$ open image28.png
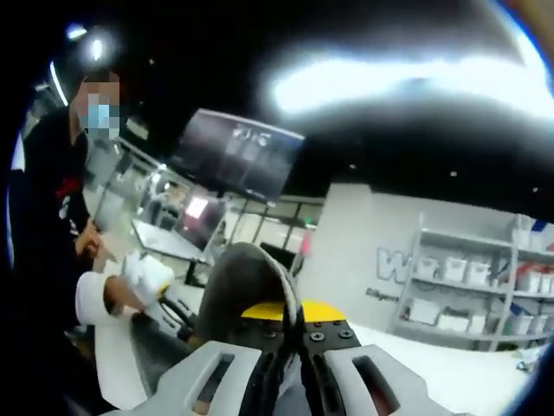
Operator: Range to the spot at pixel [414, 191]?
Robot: 2.60 m.
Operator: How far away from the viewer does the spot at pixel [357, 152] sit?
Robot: 2.74 m.
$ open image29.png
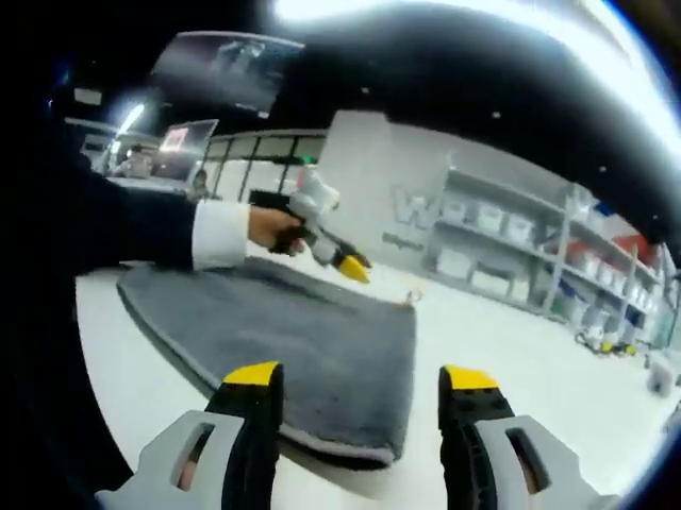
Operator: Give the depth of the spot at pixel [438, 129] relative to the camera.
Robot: 2.54 m.
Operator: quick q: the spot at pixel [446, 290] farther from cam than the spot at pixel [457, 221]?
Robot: No.
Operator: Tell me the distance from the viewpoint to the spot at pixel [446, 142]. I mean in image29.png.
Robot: 2.57 m.
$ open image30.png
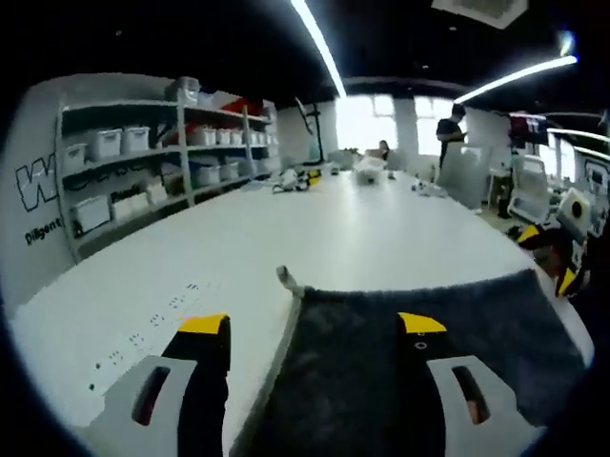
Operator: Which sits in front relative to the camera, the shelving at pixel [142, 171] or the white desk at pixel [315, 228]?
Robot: The white desk.
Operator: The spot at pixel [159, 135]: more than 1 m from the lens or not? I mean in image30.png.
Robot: Yes.
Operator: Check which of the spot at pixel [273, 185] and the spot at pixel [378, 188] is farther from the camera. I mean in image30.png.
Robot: The spot at pixel [273, 185].
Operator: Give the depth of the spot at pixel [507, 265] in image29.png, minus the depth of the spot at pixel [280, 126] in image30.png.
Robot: -3.03 m.
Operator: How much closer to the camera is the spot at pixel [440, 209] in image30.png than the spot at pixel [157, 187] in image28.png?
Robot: 3.77 m.
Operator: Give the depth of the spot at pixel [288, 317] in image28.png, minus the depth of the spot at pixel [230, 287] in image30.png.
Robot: -0.17 m.
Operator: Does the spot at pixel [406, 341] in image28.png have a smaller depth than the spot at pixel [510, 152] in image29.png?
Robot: Yes.
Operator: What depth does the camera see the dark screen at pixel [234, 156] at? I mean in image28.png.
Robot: 0.75 m.
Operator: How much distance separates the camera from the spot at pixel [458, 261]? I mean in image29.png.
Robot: 2.27 m.
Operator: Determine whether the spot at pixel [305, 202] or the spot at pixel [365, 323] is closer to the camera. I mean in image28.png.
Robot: The spot at pixel [365, 323].
